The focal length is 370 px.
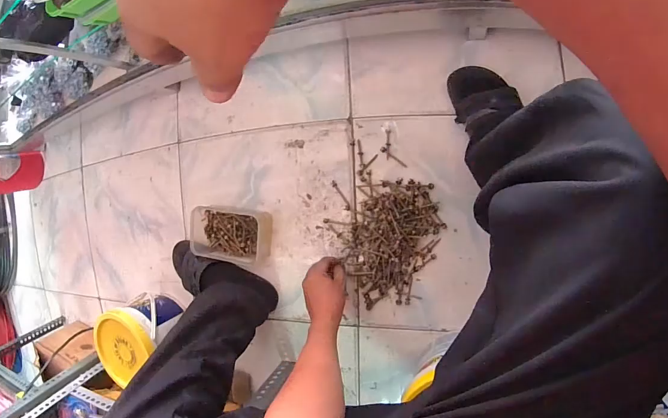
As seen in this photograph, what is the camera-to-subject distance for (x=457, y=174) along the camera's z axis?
24.59 inches

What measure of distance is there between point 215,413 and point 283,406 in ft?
0.38

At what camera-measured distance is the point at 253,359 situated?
833 millimetres

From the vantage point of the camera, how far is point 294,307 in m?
0.75

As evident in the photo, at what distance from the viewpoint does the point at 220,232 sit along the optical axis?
0.73 metres

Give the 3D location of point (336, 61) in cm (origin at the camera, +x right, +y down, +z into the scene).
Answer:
(0.4, -28.6, 66.9)

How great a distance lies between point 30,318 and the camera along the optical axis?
3.691 feet

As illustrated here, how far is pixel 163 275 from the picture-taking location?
841mm

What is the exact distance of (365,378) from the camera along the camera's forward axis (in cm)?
71.4

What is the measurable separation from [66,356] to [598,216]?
3.766 feet

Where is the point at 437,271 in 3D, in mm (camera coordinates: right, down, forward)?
(191, 111, 653)

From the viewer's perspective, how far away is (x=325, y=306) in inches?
22.75

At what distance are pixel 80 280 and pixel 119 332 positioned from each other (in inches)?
17.31

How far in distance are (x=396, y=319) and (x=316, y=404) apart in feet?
1.12

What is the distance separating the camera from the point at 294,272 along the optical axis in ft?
2.40

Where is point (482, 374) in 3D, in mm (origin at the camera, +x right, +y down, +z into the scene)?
(109, 117, 231)
